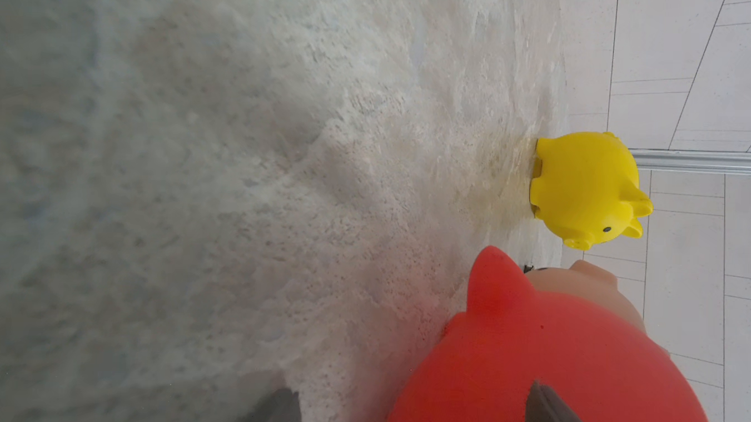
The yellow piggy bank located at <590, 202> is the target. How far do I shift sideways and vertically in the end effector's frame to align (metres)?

right 0.17, then down 0.09

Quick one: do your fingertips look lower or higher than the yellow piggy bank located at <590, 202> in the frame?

lower

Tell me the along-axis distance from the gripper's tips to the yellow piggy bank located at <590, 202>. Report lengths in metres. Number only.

0.25

